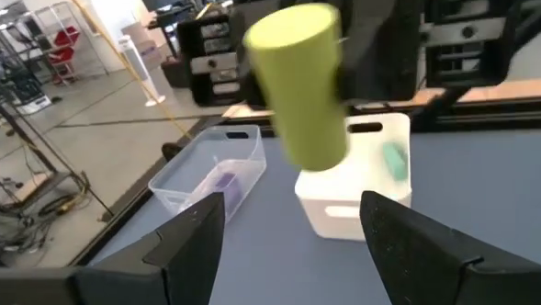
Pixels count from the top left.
### How far away from the viewer does the yellow-green round block at pixel (x=298, y=84) sit?
Estimated at 0.10 metres.

### Check whether the spot at pixel (x=242, y=215) lies at a greater depth than the spot at pixel (x=14, y=74). Reply YES or NO.
NO

### How far is the spot at pixel (x=206, y=151) from where the picture was taken?
Approximately 0.63 metres.

### distance camera the spot at pixel (x=119, y=77)
Close to 5.49 metres.

### What depth does the camera see the spot at pixel (x=19, y=33) at?
It's roughly 4.82 metres from the lens.

### distance from camera to the spot at pixel (x=158, y=241)?
Looks like 0.07 metres.

### Estimate the camera's range to the spot at pixel (x=6, y=30).
That's 4.70 metres.

### how far apart the spot at pixel (x=6, y=30) and the yellow-green round block at pixel (x=298, y=84)
Around 6.54 metres.

